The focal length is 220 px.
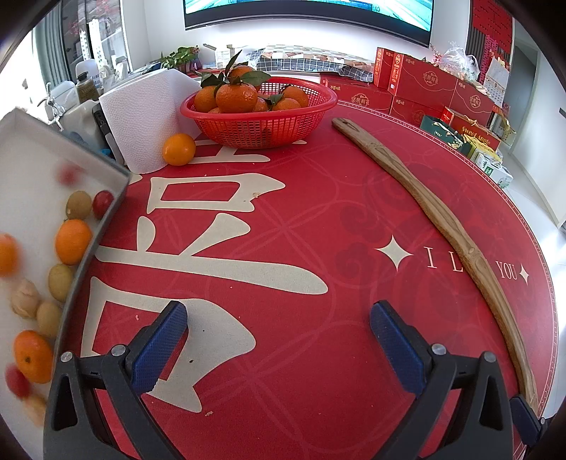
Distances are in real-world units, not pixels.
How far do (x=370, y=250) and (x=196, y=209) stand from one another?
0.130 meters

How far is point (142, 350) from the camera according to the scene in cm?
6.5

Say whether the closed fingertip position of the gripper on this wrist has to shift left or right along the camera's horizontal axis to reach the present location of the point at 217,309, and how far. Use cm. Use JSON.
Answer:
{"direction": "left", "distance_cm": 3.3}

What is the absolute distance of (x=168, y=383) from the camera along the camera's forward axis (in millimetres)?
87

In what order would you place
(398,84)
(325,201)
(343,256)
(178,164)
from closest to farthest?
(343,256) < (325,201) < (178,164) < (398,84)

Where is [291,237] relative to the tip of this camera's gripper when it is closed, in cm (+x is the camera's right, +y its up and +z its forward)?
(0.9, 3.8, 1.2)

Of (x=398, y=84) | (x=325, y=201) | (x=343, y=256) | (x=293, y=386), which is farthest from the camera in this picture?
(x=398, y=84)

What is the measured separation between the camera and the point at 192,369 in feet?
0.305

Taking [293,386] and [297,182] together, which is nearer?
[293,386]

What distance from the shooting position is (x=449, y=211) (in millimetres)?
149

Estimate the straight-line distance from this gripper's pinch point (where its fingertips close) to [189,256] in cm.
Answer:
6.3

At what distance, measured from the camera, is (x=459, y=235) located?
13.3cm

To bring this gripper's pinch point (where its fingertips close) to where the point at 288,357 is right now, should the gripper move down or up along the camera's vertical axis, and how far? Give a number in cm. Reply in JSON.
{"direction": "down", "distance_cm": 2.4}

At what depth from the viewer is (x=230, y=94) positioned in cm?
16.4

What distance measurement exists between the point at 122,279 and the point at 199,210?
0.078 metres

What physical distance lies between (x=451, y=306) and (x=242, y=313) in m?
0.138

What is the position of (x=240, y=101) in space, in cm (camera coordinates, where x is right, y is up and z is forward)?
(-3.4, 13.0, 16.9)

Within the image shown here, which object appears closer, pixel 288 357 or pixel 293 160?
pixel 288 357

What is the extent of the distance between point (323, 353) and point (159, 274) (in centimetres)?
10.9

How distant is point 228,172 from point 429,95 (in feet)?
4.539

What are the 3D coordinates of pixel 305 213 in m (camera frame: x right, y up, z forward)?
(0.020, 0.020, 0.155)

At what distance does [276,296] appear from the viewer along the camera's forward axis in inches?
4.67

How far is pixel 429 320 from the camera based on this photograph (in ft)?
0.344

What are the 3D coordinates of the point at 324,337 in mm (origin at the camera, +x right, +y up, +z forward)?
(24, -50, 105)

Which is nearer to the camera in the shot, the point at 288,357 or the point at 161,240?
the point at 288,357

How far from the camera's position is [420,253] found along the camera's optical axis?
5.28 inches

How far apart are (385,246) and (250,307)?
0.321 feet
